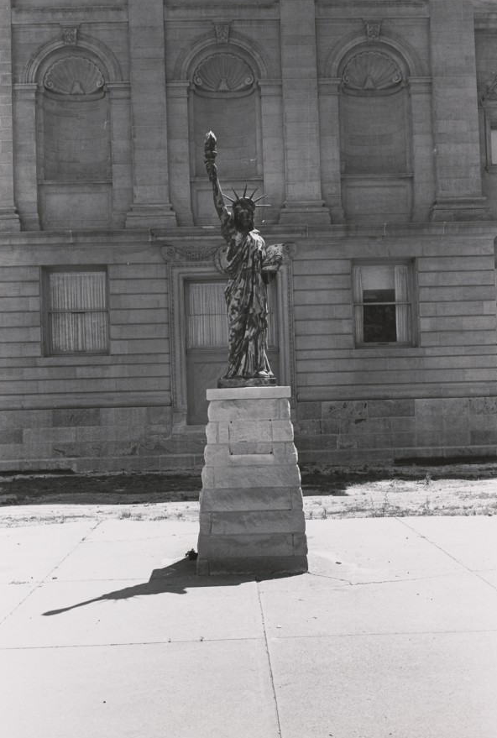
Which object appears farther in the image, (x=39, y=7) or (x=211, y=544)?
(x=39, y=7)

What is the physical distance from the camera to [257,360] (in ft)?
30.8

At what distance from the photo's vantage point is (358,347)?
2267cm

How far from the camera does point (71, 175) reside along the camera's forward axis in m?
22.9

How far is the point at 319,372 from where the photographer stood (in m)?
22.2

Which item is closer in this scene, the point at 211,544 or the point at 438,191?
the point at 211,544

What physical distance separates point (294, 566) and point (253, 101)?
17.5 meters

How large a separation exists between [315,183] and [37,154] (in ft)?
25.8

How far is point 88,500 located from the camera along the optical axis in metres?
16.1

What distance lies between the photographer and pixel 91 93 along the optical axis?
2302cm

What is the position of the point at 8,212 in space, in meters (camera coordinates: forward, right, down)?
(22.06, -6.63, -4.32)

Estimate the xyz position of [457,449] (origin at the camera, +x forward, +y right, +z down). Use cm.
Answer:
(2215, 580, 224)

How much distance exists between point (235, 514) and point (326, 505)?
19.6 ft

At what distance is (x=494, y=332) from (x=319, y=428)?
567cm

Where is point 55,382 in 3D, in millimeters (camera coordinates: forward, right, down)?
(21941, -5304, 370)

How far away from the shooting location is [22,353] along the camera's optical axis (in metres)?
22.0

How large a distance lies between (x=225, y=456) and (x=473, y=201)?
53.6 feet

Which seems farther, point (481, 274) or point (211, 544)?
point (481, 274)

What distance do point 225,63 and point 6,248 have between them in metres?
8.21

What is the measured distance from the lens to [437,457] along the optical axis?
21982 mm

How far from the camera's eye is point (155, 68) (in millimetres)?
22454
